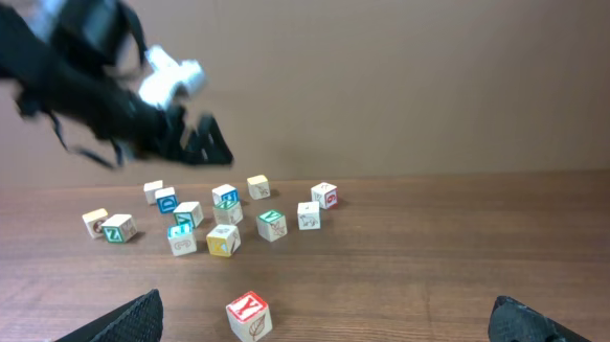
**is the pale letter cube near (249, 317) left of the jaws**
yes

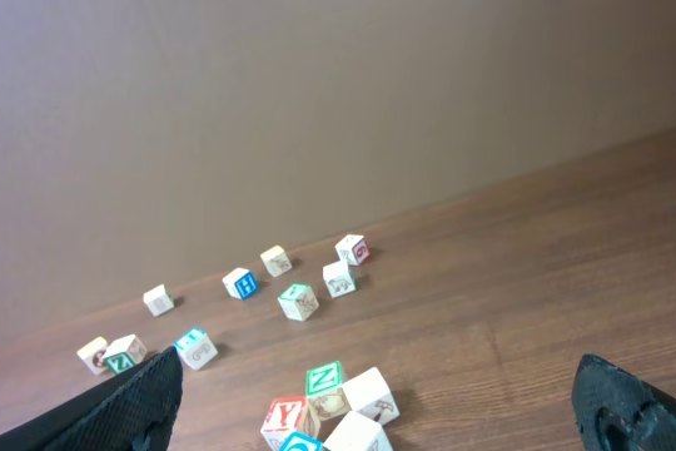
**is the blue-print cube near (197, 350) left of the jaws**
yes

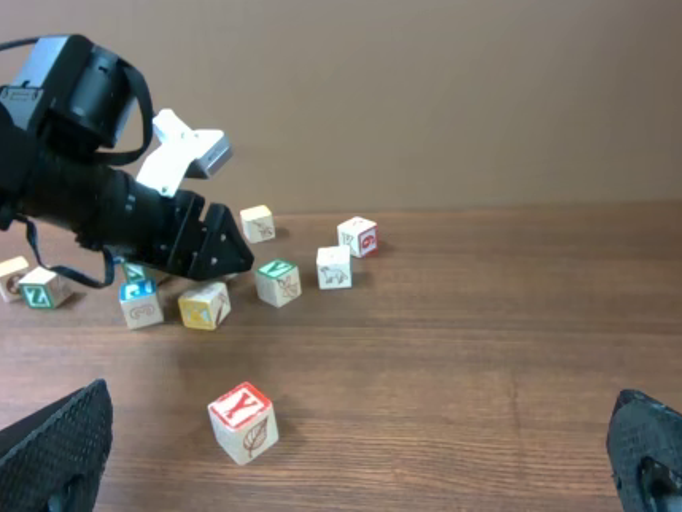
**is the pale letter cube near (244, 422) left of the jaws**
yes

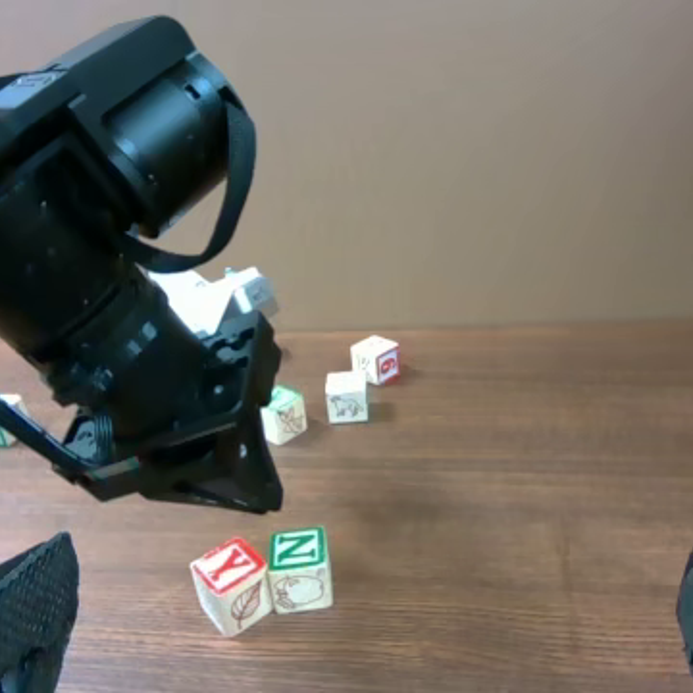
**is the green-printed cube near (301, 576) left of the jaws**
yes

